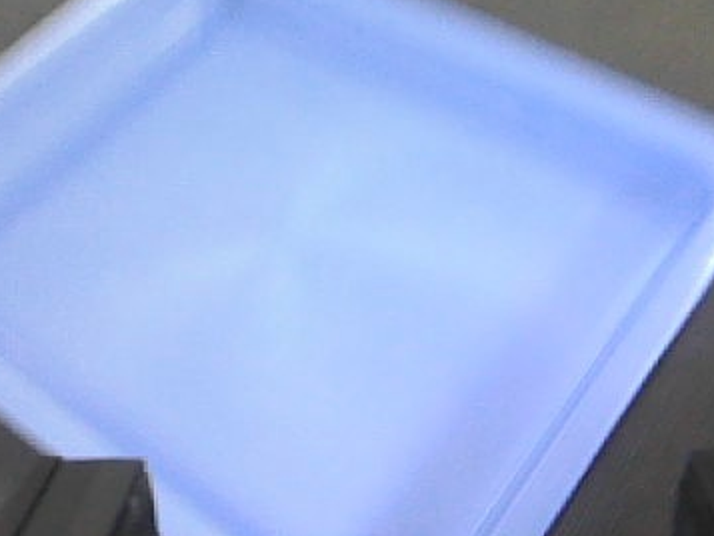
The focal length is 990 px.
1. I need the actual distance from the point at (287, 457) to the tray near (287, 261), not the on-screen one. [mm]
91
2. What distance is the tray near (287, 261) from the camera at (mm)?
433
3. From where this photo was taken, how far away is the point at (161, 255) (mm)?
447
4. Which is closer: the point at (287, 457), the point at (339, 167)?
point at (287, 457)
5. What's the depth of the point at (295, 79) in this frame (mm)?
493
